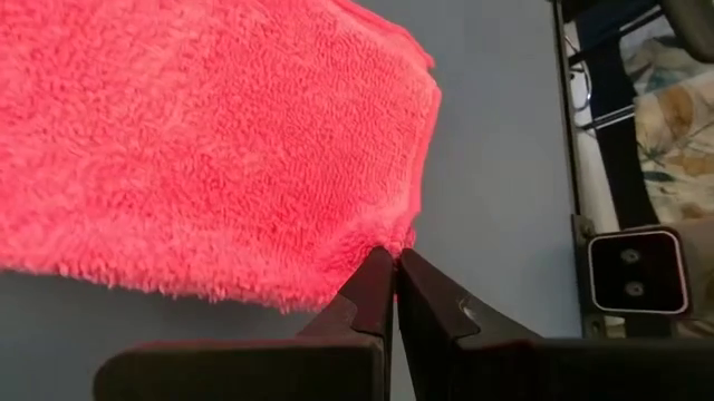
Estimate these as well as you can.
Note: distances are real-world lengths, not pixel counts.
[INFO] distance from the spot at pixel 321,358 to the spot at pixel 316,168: 4 inches.
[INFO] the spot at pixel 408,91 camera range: 6 inches.
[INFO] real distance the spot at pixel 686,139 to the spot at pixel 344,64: 83 inches.
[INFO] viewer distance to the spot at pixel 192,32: 5 inches.
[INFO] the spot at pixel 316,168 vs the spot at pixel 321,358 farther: The spot at pixel 316,168.
